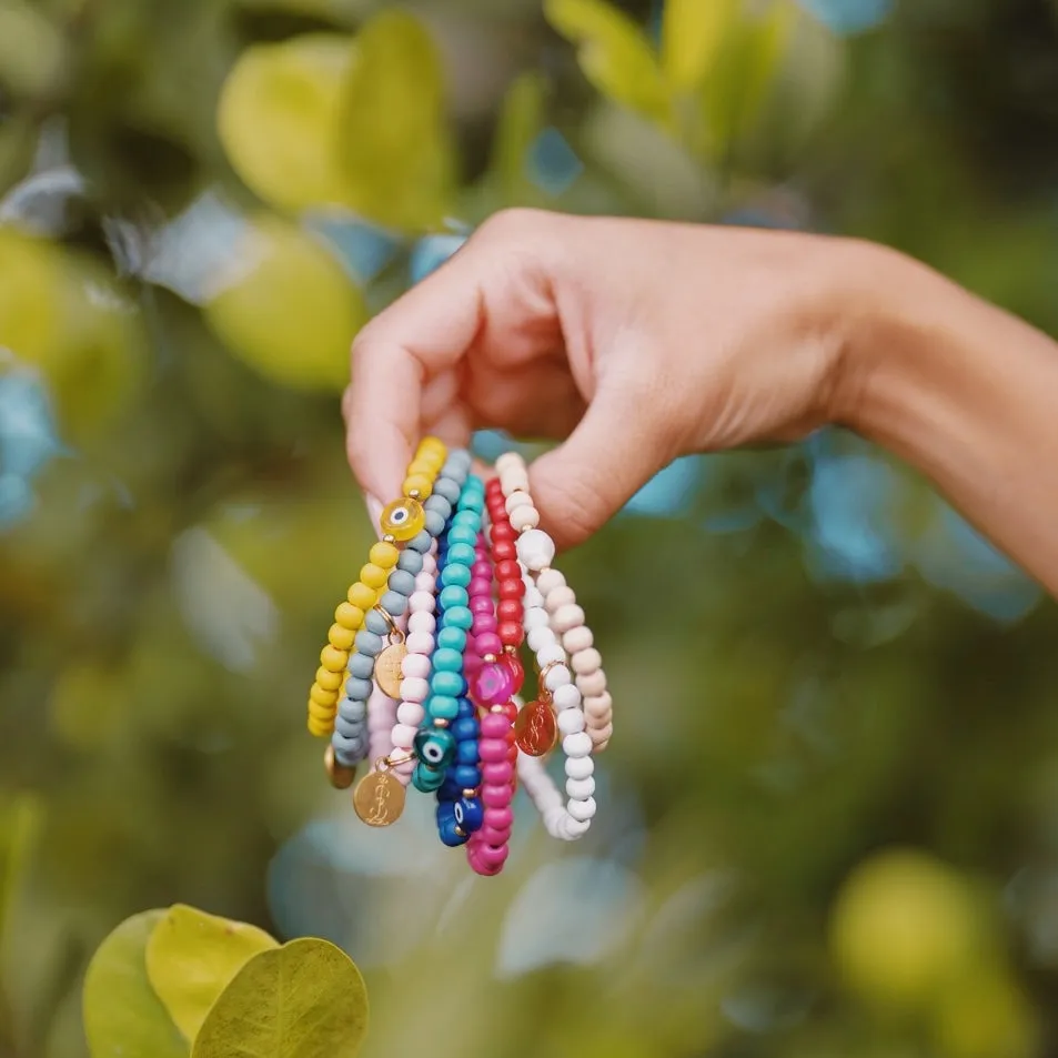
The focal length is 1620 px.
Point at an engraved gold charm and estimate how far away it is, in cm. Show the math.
Location: (380, 797)
Edge pixels: (376, 826), (383, 761)
Size in pixels = √((383 - 376)² + (826 - 761)²) = 65 px
Real size ≈ 1.4 cm
Distance = focal length · real size / size in pixels = 1620 · 1.4 / 65 = 34.9 cm
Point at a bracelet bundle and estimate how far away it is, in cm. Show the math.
Location: (462, 664)
Edge pixels: (439, 441), (482, 874)
Size in pixels = √((482 - 439)² + (874 - 441)²) = 435 px
Real size ≈ 9.5 cm
Distance = focal length · real size / size in pixels = 1620 · 9.5 / 435 = 35.4 cm
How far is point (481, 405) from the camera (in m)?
0.437
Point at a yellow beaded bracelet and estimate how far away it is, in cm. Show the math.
Location: (371, 584)
Edge pixels: (309, 728), (435, 437)
Size in pixels = √((435 - 309)² + (728 - 437)²) = 317 px
Real size ≈ 6.8 cm
Distance = focal length · real size / size in pixels = 1620 · 6.8 / 317 = 34.8 cm
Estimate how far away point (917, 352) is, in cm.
43.0
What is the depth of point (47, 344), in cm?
45.4
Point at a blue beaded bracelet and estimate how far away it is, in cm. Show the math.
Location: (450, 641)
Edge pixels: (430, 792), (472, 474)
Size in pixels = √((472 - 430)² + (792 - 474)²) = 321 px
Real size ≈ 6.8 cm
Distance = focal length · real size / size in pixels = 1620 · 6.8 / 321 = 34.3 cm
